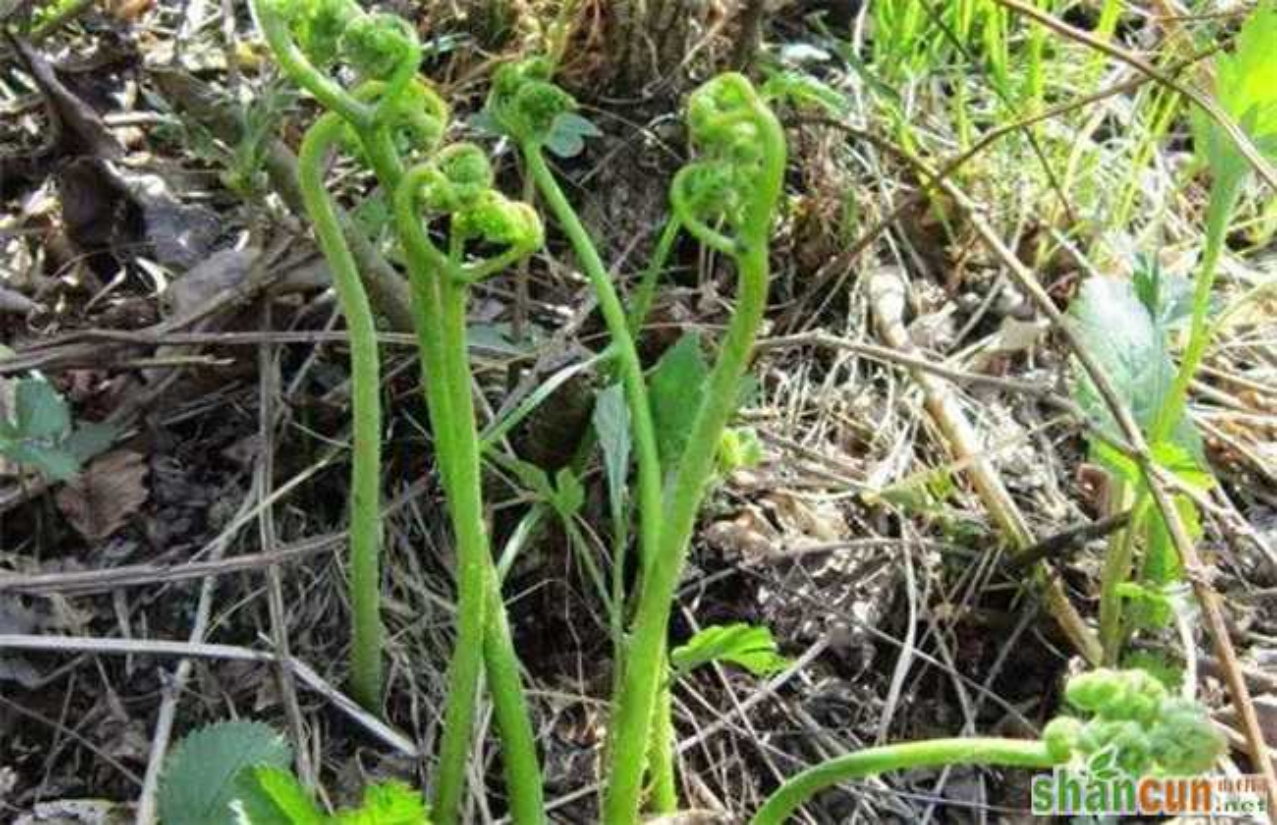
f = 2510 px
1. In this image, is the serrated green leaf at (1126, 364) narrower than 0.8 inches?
No.
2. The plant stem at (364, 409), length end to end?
Approx. 6.7 inches.
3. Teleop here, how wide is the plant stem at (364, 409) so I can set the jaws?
Approx. 0.3 inches.
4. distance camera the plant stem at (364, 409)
Approx. 28.4 inches.
